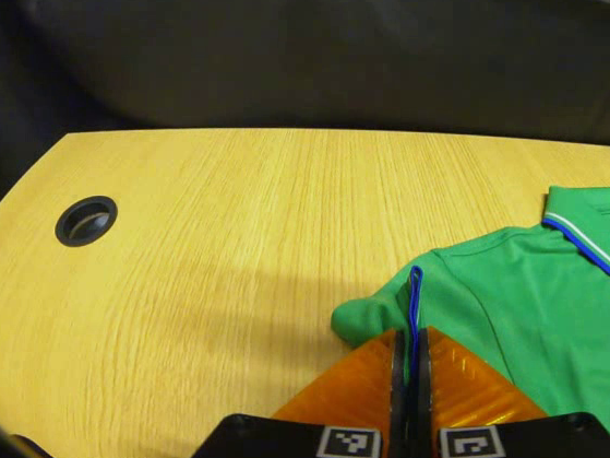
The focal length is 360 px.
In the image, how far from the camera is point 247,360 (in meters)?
0.153

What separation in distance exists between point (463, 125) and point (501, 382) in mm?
267

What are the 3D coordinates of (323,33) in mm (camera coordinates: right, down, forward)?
(4, -172, 237)

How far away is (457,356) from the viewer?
113 millimetres

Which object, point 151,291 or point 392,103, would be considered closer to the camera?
point 151,291

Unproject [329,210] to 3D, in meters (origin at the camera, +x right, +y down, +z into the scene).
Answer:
(0.015, -0.013, 0.220)

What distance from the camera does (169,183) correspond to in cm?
24.7

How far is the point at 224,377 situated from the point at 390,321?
8.4 centimetres

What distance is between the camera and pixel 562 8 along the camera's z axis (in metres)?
0.174

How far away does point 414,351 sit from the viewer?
4.93 inches

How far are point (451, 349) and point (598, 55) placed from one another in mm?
322

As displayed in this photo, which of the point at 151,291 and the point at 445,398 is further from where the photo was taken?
the point at 151,291

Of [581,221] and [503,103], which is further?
[503,103]

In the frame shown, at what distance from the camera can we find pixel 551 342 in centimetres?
13.7

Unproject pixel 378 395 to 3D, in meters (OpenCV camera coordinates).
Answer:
(0.018, 0.059, 0.096)

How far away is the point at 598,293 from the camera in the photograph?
0.149m

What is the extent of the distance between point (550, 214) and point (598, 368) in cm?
12.4

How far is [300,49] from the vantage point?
0.250 metres

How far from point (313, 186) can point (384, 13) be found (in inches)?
6.37

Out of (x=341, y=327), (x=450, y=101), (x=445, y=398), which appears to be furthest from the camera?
(x=450, y=101)

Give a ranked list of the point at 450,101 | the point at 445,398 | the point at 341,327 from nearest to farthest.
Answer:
1. the point at 445,398
2. the point at 341,327
3. the point at 450,101

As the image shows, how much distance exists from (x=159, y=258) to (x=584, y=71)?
0.385 metres

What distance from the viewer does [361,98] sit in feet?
0.907
